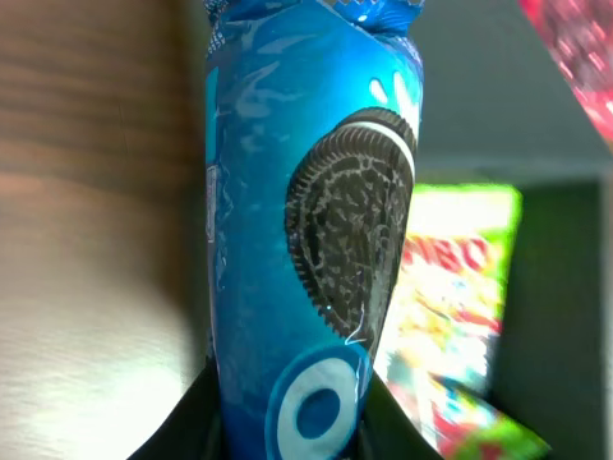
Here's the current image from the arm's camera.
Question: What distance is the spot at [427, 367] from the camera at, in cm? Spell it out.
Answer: Twenty-four centimetres.

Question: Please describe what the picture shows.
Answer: A shiny blue packet with a dark sandwich cookie printed on it is held close to the camera, above a dark container holding colourful wrappers on a brown wooden surface.

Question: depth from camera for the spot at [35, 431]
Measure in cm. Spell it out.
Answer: Eighteen centimetres.

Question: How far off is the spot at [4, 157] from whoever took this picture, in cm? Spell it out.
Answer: Eighteen centimetres.

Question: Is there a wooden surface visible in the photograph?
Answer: Yes, there is.

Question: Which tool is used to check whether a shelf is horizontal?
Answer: A spirit level

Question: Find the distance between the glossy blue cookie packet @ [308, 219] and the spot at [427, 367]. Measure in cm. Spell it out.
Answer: Twenty-one centimetres.

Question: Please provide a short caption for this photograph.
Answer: Snack packet held above a dark box

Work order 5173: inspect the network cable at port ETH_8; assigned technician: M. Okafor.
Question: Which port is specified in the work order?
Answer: ETH_8

